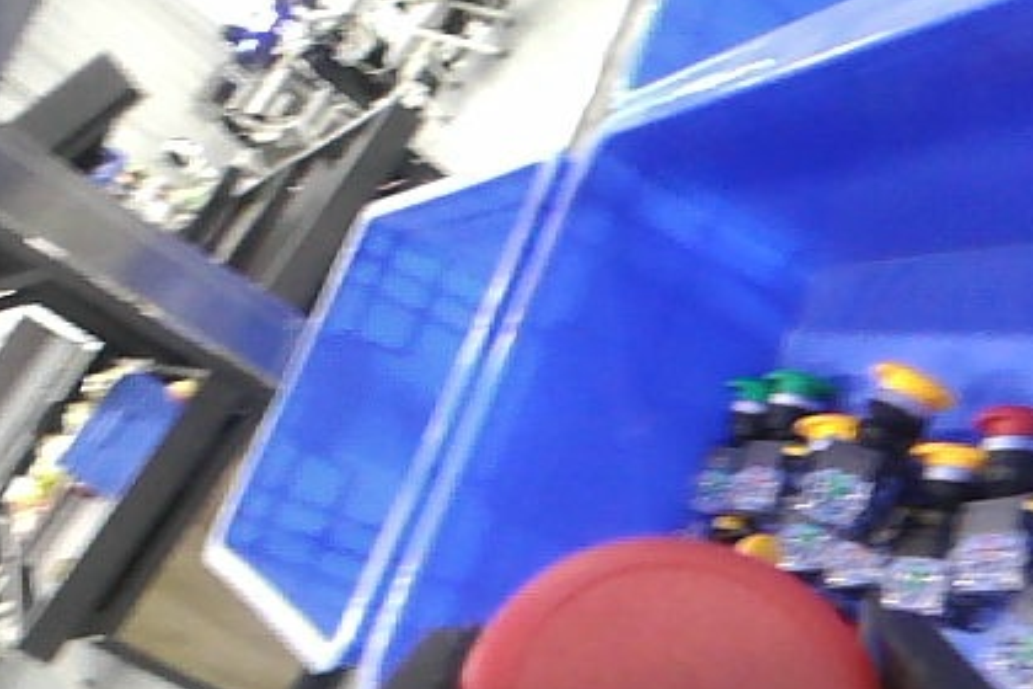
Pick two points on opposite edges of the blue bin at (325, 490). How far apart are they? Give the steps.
Actual size ≈ 32.9 cm
Opposite edges: (270, 622), (454, 184)
Size in the image = √((454 − 270)² + (622 − 184)²) = 475 px
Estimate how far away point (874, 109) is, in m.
0.471
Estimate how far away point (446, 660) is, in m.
0.103
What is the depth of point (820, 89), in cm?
47.2
